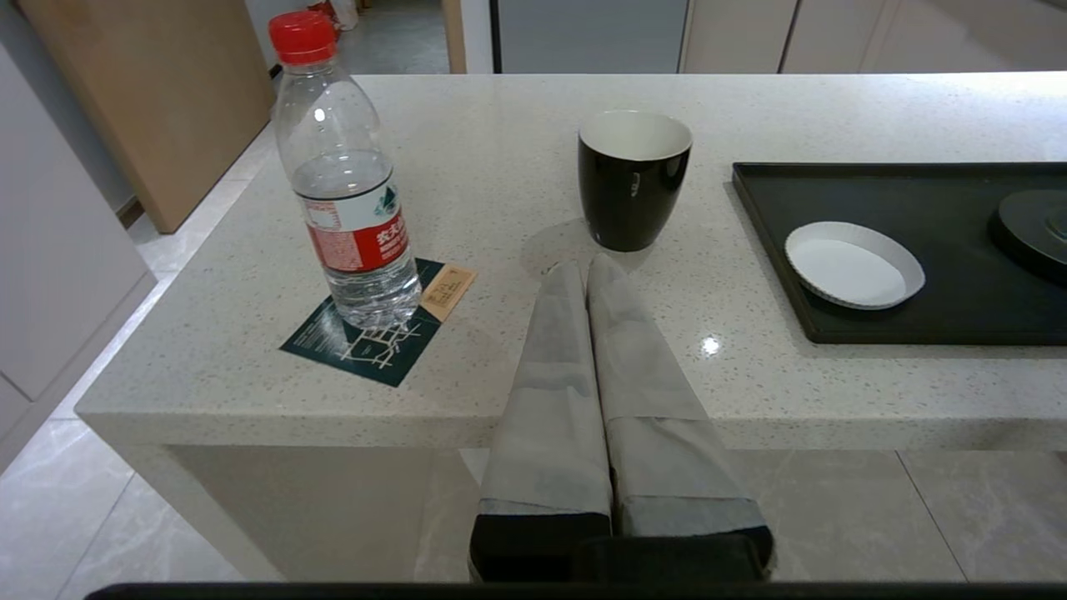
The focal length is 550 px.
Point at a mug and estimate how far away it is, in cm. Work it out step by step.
Position in the image: (635, 142)
Endpoints: (635, 111), (635, 250)
Span in the image = 250 - 111 = 139 px
Actual span ~ 12.0 cm
Depth = focal length * actual span / span in the image = 550 * 12.0 / 139 = 47.5 cm
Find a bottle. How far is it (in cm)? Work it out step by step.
Position in the image: (335, 161)
Endpoints: (291, 186), (386, 157)
Span in the image = sqrt((386 - 291)**2 + (186 - 157)**2) = 99 px
Actual span ~ 5.8 cm
Depth = focal length * actual span / span in the image = 550 * 5.8 / 99 = 32.2 cm
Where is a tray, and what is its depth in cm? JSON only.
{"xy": [987, 302], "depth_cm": 41.8}
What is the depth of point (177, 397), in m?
0.359
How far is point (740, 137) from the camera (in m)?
0.632
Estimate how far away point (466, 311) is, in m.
0.417
